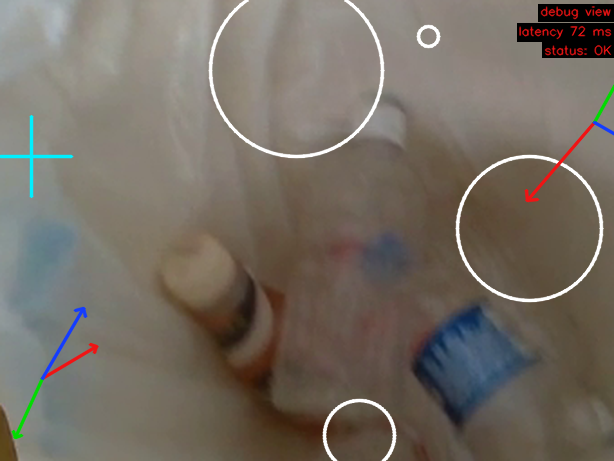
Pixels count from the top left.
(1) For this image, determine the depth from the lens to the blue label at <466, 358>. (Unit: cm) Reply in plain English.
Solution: I'd estimate 35.0 centimetres.
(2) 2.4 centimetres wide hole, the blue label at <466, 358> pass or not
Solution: No
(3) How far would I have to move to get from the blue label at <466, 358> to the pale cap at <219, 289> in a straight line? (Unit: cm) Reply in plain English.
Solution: Around 12.6 centimetres.
